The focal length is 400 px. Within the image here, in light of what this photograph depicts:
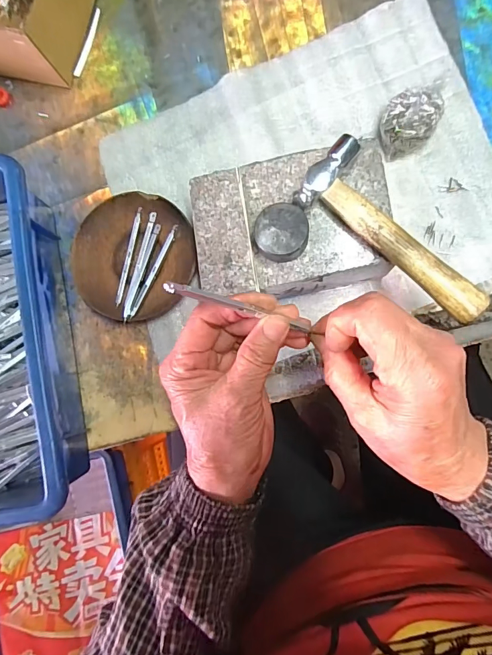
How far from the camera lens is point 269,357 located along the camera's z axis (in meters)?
0.23

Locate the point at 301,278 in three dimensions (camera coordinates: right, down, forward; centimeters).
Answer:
(4.1, -3.6, 29.3)

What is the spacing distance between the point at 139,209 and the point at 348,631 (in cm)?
35.6

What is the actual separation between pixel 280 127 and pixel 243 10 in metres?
0.12

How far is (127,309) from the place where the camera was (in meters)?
0.35

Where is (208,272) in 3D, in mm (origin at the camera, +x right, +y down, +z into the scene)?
(-28, -42, 302)

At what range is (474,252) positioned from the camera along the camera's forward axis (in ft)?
1.10

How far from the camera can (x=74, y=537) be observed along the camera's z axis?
24.60 inches

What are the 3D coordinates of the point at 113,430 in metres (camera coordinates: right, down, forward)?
(-0.120, 0.094, 0.360)

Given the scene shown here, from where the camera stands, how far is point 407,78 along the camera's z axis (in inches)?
14.04

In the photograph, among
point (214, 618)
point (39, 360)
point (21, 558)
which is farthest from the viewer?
point (21, 558)

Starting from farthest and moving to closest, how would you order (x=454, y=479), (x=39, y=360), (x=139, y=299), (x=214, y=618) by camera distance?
(x=139, y=299) > (x=39, y=360) > (x=214, y=618) > (x=454, y=479)

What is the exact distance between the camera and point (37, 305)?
1.031 feet

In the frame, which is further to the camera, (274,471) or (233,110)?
(274,471)

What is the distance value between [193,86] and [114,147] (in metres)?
0.10

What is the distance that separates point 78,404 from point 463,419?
12.13 inches

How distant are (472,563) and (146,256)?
35.0cm

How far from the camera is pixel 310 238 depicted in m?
0.29

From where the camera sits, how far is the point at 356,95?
1.182ft

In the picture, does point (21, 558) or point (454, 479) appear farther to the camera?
point (21, 558)

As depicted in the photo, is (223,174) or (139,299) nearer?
(223,174)

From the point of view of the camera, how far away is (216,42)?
1.255 ft

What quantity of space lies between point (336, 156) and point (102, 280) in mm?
230
